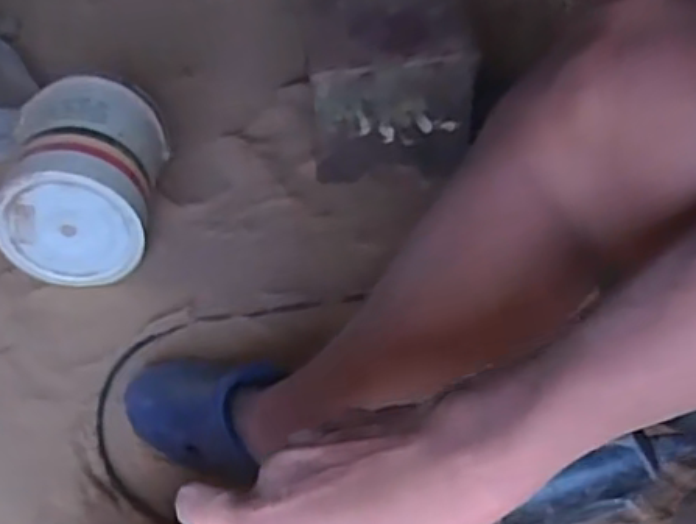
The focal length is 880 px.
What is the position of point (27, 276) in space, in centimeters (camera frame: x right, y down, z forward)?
(-39.1, 1.7, 102.8)

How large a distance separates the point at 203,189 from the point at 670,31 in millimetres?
809

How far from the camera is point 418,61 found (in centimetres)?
107.8

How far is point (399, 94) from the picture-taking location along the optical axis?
1.098m

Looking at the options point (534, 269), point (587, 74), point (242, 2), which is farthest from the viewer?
point (242, 2)

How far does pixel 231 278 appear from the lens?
1041mm

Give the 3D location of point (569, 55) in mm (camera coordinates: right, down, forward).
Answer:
(107, -101, 478)

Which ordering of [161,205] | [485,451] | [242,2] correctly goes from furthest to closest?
[242,2] → [161,205] → [485,451]

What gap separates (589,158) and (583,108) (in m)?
0.024

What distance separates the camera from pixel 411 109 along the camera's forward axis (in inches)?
43.96

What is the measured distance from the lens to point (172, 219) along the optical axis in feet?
3.669

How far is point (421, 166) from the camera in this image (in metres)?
1.183

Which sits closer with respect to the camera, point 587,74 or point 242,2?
point 587,74

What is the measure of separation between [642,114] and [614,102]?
0.046ft

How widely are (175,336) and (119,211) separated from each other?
0.156 meters

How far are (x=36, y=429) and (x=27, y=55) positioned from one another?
0.842 meters

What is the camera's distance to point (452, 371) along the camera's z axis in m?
0.644

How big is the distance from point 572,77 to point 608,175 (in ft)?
0.175

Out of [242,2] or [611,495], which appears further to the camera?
[242,2]

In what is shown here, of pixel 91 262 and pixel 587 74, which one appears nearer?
pixel 587 74

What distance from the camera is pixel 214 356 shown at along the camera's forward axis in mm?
935

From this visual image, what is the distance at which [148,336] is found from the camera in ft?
3.149

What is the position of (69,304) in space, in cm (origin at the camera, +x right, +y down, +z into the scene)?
(-33.2, 5.0, 100.9)
